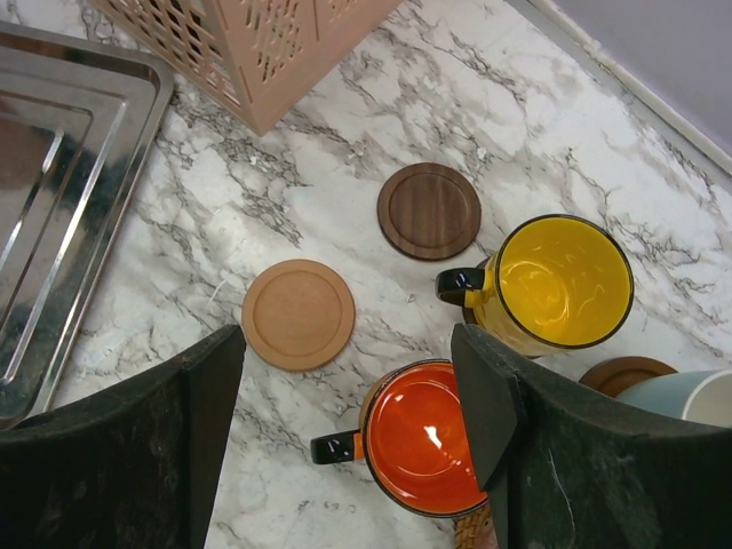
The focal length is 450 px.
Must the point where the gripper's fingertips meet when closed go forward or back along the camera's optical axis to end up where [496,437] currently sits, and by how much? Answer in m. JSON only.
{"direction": "back", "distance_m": 0.048}

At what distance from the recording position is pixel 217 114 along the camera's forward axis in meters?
0.41

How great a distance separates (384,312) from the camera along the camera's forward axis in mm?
369

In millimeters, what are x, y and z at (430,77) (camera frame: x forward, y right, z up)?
(428, 60, 190)

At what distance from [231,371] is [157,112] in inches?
13.60

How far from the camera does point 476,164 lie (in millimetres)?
406

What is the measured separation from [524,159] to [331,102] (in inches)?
7.30

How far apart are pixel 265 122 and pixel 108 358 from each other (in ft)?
0.77

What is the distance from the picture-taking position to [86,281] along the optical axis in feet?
1.18

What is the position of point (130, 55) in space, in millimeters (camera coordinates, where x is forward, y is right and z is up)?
(410, -219, 204)

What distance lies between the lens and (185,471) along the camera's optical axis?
0.10 meters

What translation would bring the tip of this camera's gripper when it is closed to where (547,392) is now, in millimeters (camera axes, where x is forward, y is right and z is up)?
(-63, 41, -4)

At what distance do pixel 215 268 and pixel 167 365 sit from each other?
281 millimetres

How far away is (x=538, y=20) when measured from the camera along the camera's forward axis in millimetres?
455

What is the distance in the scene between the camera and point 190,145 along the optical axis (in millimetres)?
400

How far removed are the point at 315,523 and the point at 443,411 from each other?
12.5 cm

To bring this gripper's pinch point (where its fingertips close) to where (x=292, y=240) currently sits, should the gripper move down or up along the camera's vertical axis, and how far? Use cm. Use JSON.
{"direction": "up", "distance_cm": 4.9}

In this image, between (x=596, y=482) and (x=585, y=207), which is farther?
(x=585, y=207)

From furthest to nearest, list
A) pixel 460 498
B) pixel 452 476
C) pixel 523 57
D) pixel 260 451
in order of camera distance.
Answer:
pixel 523 57, pixel 260 451, pixel 452 476, pixel 460 498

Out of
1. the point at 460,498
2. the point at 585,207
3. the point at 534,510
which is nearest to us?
the point at 534,510

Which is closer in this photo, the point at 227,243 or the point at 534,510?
the point at 534,510

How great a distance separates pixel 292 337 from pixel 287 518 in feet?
0.43

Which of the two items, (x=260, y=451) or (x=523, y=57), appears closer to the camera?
(x=260, y=451)

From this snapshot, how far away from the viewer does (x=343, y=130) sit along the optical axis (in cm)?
41.0

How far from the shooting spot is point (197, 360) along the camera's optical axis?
0.354ft

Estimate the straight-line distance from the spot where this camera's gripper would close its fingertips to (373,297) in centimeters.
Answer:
22.3

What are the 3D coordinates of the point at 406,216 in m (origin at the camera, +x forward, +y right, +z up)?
(0.384, 0.033, 0.051)
